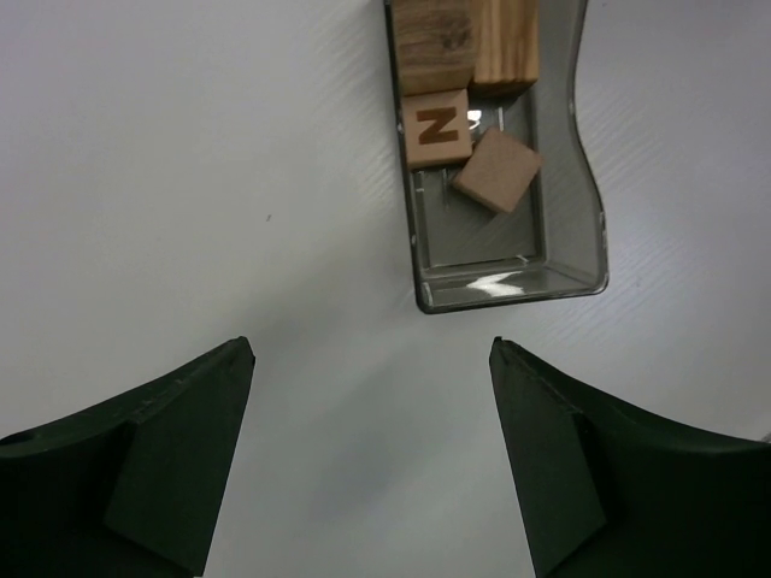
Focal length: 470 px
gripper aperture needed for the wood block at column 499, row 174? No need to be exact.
3 cm
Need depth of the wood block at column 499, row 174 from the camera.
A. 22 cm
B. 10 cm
A
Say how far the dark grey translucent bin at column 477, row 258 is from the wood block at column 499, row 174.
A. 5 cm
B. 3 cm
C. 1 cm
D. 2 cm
A
